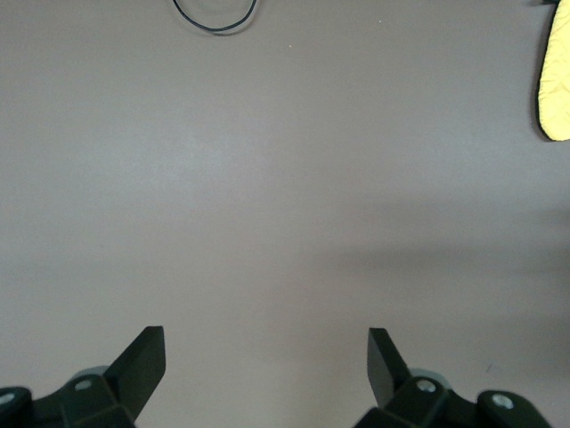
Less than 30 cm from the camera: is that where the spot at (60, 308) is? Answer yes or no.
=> No
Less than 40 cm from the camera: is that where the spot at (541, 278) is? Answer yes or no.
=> No
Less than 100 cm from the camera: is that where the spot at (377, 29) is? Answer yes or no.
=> Yes
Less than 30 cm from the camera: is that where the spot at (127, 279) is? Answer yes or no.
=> No
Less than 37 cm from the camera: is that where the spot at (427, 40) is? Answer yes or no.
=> No
